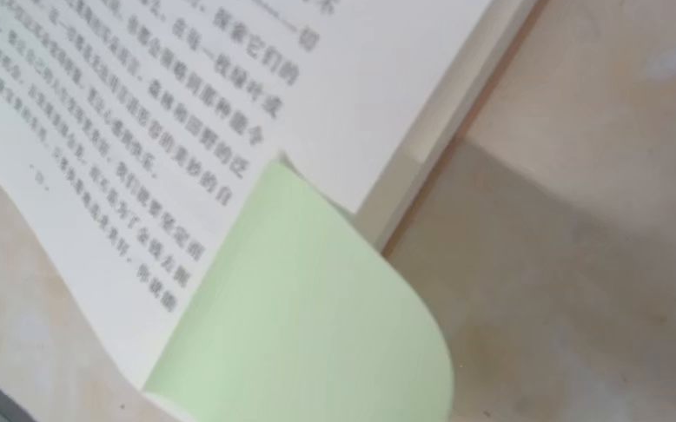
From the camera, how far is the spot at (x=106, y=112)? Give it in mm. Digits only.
133

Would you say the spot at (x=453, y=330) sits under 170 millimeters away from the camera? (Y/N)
Y

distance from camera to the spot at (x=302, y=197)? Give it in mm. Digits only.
114

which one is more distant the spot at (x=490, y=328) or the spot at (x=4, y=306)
spot at (x=4, y=306)

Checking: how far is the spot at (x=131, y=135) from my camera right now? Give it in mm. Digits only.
131

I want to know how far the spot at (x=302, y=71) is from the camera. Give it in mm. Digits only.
114

